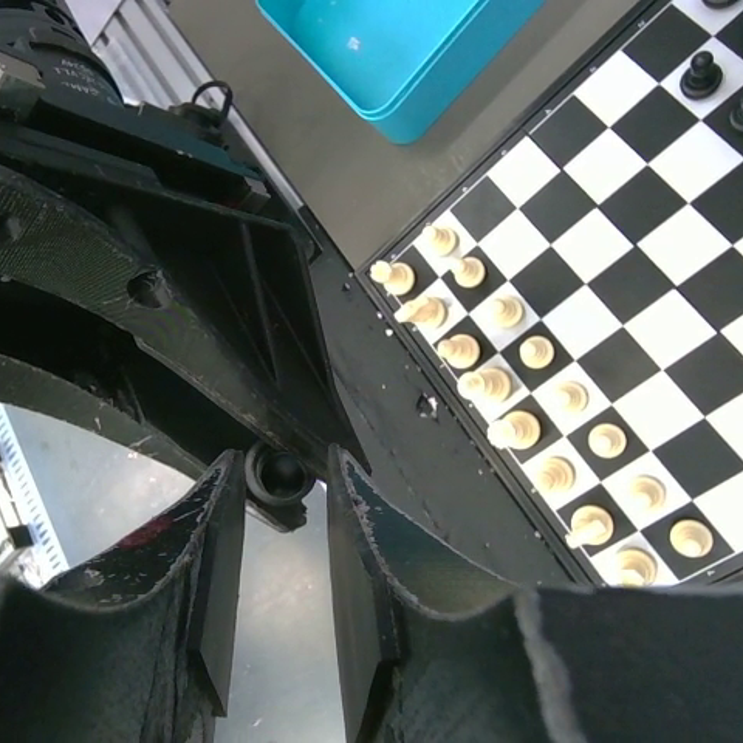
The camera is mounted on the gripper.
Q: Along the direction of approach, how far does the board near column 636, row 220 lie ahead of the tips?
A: 23.7 centimetres
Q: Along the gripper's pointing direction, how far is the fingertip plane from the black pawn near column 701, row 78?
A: 28.4 centimetres
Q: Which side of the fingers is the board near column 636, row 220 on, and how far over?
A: right: 21.5 centimetres
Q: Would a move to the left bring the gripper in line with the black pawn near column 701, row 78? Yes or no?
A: no
